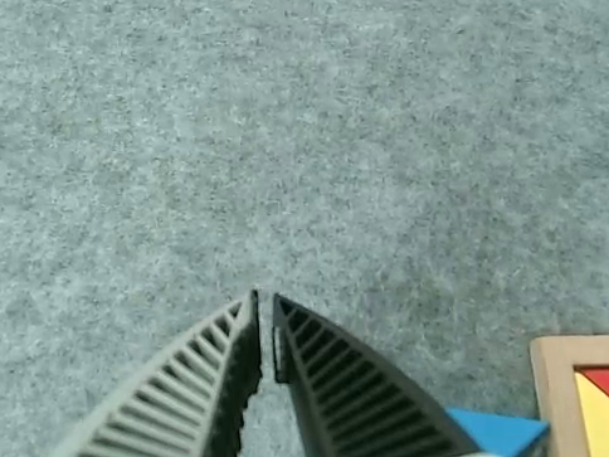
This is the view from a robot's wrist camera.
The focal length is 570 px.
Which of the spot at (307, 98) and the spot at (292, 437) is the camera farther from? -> the spot at (307, 98)
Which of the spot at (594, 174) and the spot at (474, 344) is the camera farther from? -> the spot at (594, 174)
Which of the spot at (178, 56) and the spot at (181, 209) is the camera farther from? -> the spot at (178, 56)
